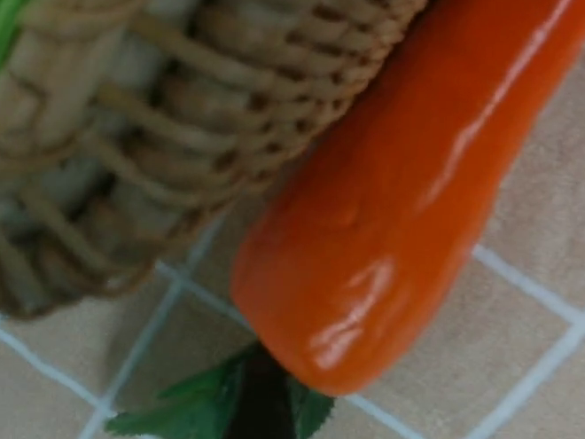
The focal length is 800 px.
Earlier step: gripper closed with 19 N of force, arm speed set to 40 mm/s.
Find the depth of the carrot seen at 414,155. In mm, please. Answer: I'd estimate 138mm.
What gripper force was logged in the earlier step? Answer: The logged gripper force was 19 N.
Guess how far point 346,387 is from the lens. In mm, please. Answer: Approximately 103mm.
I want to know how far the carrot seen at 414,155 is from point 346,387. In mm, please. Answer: The distance is about 50mm.
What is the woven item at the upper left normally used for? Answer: Holding or carrying things
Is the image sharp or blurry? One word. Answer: Blurry
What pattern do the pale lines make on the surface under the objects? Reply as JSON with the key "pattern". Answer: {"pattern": "grid"}
